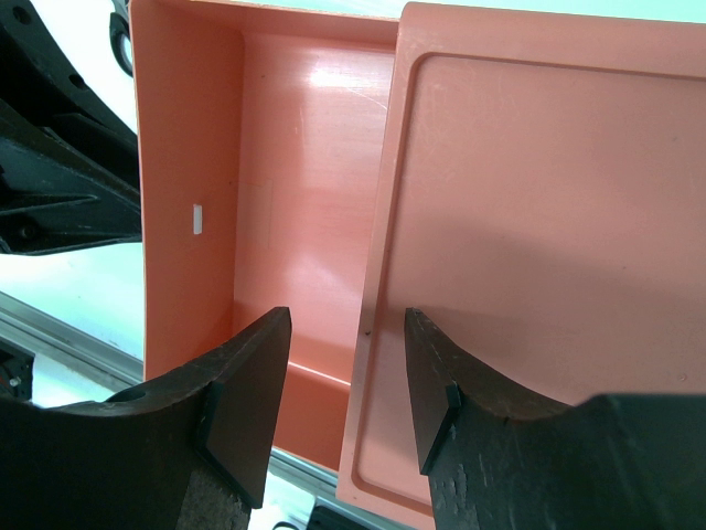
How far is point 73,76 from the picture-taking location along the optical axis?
212 mm

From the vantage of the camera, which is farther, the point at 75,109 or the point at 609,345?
the point at 75,109

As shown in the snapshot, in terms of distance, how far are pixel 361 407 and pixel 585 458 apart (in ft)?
0.459

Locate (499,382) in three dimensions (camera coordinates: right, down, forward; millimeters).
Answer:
(27, 24, 84)

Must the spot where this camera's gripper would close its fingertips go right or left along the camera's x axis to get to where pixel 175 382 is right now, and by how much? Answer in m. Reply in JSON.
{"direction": "left", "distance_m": 0.030}

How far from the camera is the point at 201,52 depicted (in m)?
0.198

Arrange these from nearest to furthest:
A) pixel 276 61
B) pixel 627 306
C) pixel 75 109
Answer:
pixel 627 306, pixel 75 109, pixel 276 61

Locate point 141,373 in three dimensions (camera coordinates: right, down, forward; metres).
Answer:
(-0.262, 0.133, 0.509)

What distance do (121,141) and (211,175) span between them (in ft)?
0.145

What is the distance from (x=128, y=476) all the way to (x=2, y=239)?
0.676 ft

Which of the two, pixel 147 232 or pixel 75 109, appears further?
pixel 75 109

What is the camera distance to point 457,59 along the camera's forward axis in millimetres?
125

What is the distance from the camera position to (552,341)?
139 mm

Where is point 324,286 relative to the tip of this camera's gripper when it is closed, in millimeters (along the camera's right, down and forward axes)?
(-17, -4, 112)

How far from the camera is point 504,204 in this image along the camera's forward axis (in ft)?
0.435

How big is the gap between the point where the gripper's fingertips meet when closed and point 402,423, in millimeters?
51

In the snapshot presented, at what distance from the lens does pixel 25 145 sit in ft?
0.581

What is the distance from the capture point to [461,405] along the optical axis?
0.240 feet

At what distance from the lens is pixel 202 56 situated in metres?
0.199

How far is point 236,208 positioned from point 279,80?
0.077m

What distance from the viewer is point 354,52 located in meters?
0.218

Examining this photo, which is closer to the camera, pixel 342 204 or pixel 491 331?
pixel 491 331

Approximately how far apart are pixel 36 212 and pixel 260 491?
0.583 feet

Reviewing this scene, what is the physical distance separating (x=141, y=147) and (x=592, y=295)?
174 mm

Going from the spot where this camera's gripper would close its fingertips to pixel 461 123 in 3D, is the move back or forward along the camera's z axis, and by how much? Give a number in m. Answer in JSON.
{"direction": "back", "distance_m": 0.020}

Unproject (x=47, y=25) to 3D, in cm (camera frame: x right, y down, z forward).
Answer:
(-30.3, -22.7, 41.2)

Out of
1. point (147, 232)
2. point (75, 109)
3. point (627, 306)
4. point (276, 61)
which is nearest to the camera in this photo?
point (627, 306)
